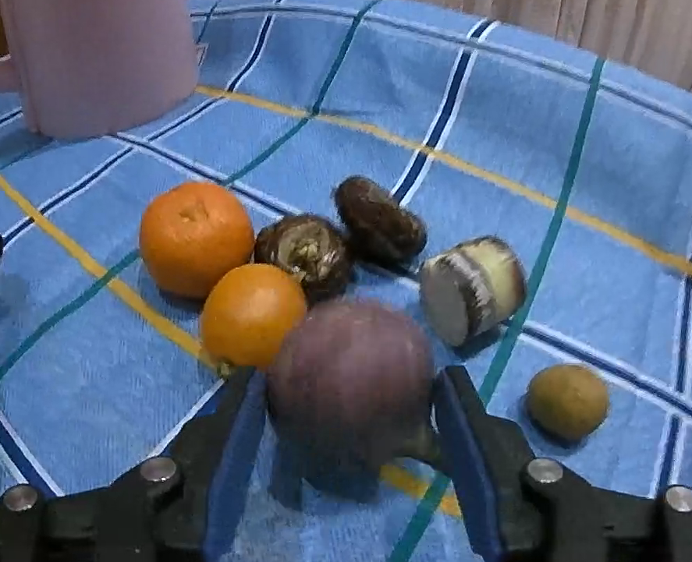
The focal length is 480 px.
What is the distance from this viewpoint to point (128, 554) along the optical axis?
2.22 inches

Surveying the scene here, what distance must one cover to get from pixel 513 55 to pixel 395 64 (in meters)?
0.07

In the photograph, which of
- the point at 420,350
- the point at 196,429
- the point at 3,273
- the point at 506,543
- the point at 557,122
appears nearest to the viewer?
the point at 506,543

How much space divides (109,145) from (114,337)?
6.07 inches

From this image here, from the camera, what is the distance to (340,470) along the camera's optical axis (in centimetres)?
14.0

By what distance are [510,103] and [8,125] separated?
357mm

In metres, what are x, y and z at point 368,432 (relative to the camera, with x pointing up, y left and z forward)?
(-0.037, -0.006, 0.114)

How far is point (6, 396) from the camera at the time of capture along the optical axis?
0.14m

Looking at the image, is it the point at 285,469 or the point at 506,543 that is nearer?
the point at 506,543

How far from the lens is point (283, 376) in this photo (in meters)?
0.12

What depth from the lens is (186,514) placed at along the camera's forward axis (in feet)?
0.23

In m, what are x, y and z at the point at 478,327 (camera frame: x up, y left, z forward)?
(-0.017, -0.046, 0.162)

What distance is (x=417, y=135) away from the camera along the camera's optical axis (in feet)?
0.83

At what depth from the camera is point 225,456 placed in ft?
0.28

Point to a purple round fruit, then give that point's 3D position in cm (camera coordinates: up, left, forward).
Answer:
[349,380], at (-2.4, -0.1, 11.2)

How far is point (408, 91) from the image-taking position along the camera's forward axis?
10.27 inches

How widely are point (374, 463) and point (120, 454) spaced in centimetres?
8.2

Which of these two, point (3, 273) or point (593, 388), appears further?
point (3, 273)
